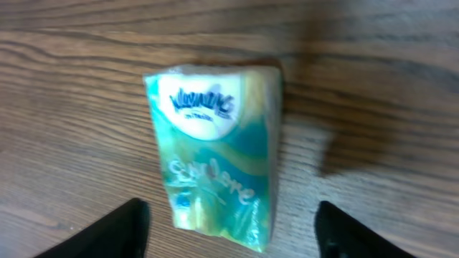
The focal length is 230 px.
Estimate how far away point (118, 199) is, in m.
0.168
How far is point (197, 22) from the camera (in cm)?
10.2
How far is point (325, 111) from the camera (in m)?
0.097
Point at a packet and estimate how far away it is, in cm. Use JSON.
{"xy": [216, 103], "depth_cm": 8.0}
